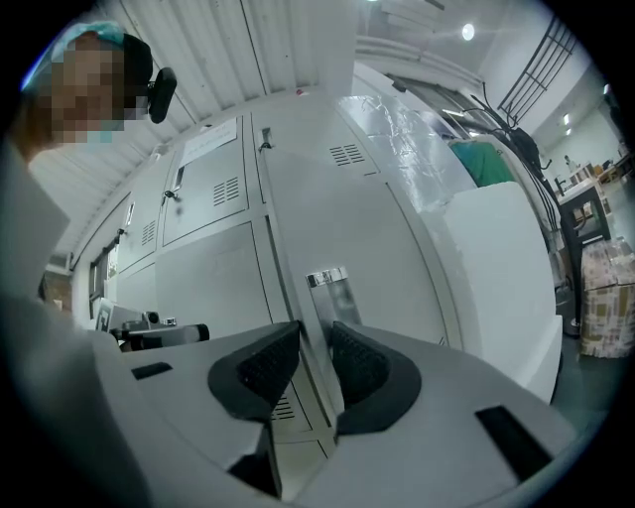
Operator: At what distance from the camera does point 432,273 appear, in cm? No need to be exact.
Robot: About 23 centimeters.
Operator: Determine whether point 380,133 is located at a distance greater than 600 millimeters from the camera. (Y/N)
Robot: N
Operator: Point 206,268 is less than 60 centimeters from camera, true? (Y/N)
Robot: Y
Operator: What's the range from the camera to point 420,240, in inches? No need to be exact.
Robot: Its depth is about 10 inches.
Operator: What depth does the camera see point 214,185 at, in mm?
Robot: Its depth is about 308 millimeters.
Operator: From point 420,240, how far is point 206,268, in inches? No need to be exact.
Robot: About 16 inches.
